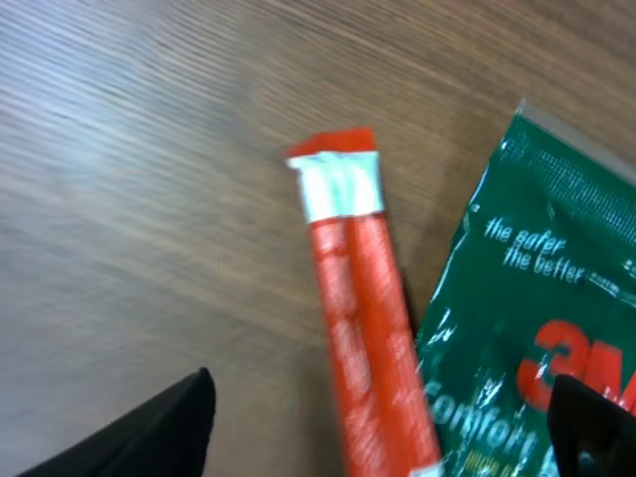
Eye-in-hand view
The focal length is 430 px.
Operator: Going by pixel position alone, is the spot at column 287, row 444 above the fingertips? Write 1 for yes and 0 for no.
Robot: 0.
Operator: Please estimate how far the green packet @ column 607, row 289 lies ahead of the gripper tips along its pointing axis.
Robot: About 6.7 cm.
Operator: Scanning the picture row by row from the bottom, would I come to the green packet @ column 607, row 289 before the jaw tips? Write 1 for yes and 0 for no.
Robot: 0.
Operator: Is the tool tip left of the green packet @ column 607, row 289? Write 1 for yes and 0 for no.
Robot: 1
